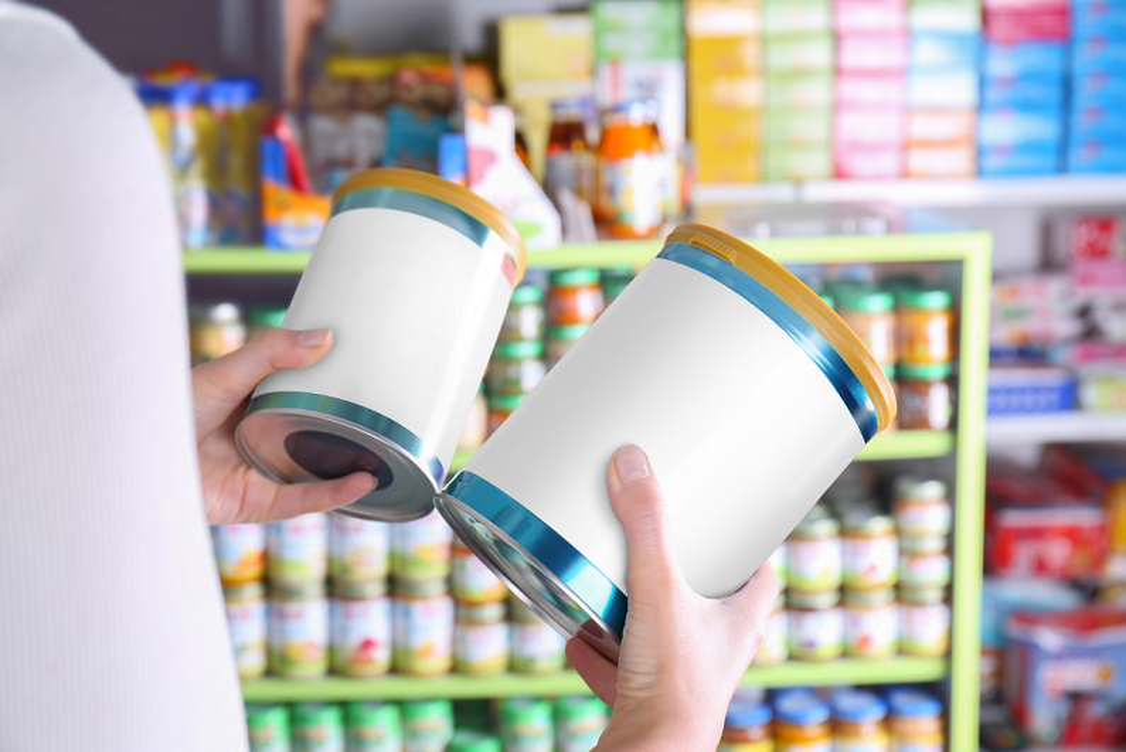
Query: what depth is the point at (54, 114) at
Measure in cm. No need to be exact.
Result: The point at (54, 114) lies at roughly 62 cm from the camera.
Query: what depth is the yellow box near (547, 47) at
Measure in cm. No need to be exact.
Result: The yellow box near (547, 47) lies at roughly 137 cm from the camera.
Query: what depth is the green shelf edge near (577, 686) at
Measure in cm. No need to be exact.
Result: The green shelf edge near (577, 686) lies at roughly 123 cm from the camera.
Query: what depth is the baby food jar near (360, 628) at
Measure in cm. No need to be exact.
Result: The baby food jar near (360, 628) lies at roughly 122 cm from the camera.
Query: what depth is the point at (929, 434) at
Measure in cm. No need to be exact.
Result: The point at (929, 434) lies at roughly 122 cm from the camera.
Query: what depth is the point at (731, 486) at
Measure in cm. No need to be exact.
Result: The point at (731, 486) lies at roughly 74 cm from the camera.
